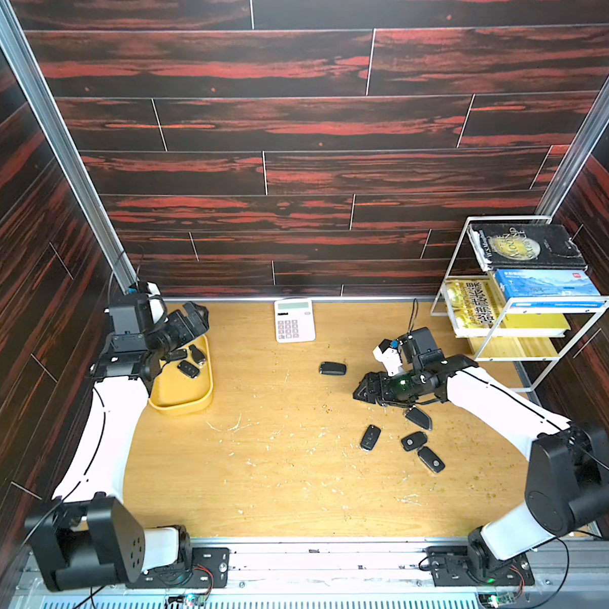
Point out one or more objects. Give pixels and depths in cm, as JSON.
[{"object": "black flip car key", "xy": [184, 368], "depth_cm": 104.4}, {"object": "black car key", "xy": [410, 442], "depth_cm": 91.1}, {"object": "black car key", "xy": [437, 465], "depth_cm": 87.7}, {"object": "black book gold emblem", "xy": [498, 246], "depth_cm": 85.4}, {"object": "blue book", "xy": [522, 288], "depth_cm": 77.0}, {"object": "yellow book", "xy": [478, 304], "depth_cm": 95.8}]
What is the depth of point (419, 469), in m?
0.885
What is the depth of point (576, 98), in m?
0.801
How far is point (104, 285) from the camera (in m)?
1.075
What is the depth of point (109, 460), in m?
0.444
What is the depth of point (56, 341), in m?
0.851
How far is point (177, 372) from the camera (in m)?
1.053
